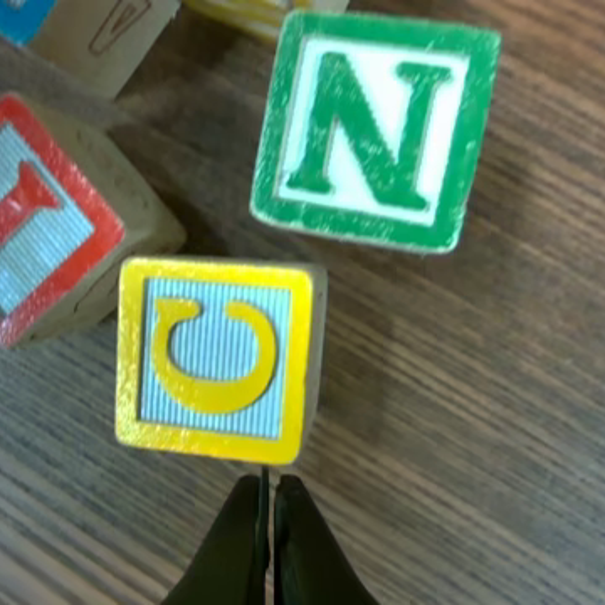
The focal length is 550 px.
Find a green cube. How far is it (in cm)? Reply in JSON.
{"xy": [382, 78], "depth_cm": 7.3}
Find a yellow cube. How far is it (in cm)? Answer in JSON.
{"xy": [220, 318], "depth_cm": 7.4}
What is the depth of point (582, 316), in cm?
10.0
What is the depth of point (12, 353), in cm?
12.0
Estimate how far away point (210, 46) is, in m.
0.107
